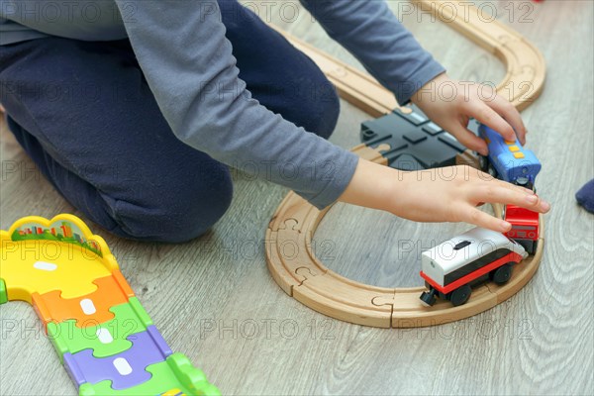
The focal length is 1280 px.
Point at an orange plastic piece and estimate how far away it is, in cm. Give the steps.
Pixel: (84, 303)
Edges: (37, 313), (133, 291)
Size in the image = √((133 − 37)² + (313 − 291)²) = 98 px
True size ≈ 8.1 cm
Distance = focal length × true size ÷ size in the image = 1280 × 8.1 ÷ 98 = 105.8 cm
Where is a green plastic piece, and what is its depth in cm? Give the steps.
Pixel: (89, 337)
Edges: (53, 345), (149, 318)
Size in the image = √((149 − 53)² + (345 − 318)²) = 100 px
True size ≈ 7.9 cm
Distance = focal length × true size ÷ size in the image = 1280 × 7.9 ÷ 100 = 101.1 cm
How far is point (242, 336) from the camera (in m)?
1.029
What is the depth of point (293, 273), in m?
1.066
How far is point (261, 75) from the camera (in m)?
1.202
